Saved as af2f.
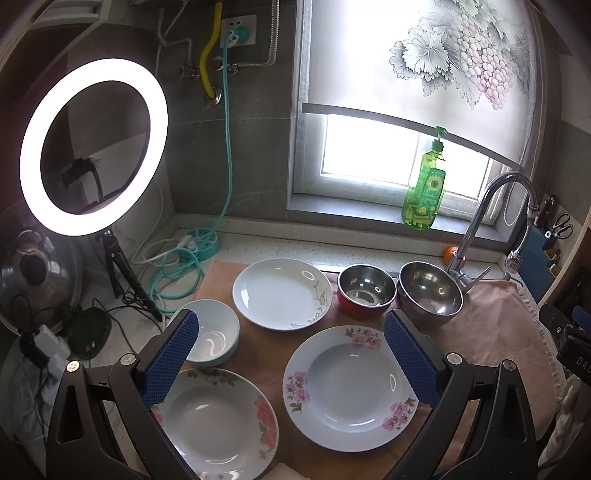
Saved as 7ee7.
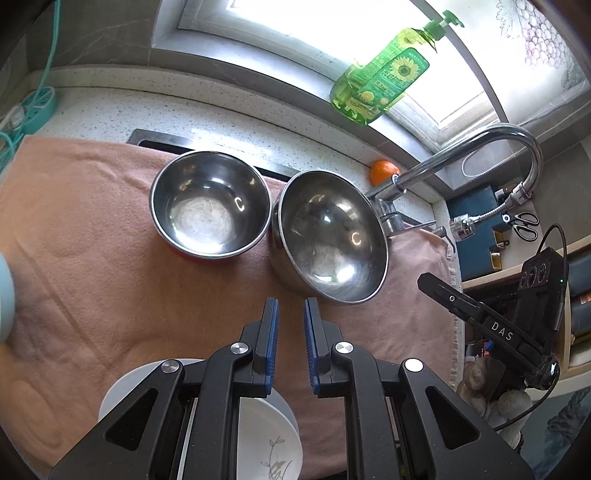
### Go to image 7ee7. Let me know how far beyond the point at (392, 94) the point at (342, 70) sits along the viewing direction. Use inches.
I'd say 3.1 inches.

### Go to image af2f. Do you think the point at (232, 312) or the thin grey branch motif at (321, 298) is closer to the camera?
The point at (232, 312), I think.

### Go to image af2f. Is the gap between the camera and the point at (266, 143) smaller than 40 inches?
Yes

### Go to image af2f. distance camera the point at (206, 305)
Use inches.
Its depth is about 12.8 inches.

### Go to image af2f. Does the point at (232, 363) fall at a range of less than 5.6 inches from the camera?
No

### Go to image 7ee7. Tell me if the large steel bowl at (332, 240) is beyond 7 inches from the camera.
Yes

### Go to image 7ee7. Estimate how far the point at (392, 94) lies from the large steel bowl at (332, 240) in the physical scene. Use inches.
Somewhere around 10.2 inches.

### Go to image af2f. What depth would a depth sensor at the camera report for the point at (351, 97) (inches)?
Its depth is about 18.1 inches.

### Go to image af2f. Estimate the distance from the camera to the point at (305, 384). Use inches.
That's 10.5 inches.

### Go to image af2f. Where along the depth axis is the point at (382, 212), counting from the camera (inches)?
Estimated at 24.1 inches.

